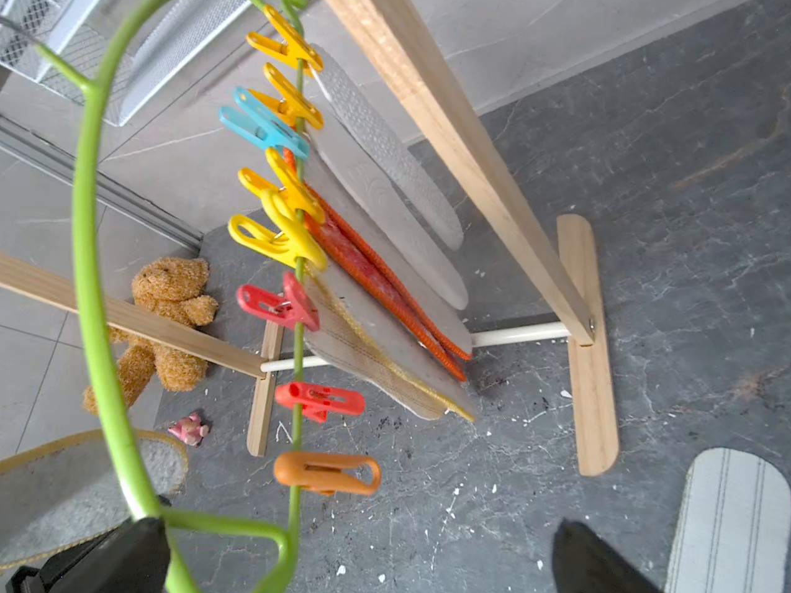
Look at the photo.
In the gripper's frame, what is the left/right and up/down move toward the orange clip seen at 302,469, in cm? 3.0 centimeters left; 6.0 centimeters down.
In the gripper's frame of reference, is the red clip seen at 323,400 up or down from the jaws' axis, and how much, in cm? 4.7 centimeters down.
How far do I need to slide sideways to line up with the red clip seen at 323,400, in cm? 2.3 centimeters left.
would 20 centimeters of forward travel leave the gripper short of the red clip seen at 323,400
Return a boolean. False
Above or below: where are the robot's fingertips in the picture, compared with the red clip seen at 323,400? Below.
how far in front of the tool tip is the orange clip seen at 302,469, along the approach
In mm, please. ~74 millimeters.
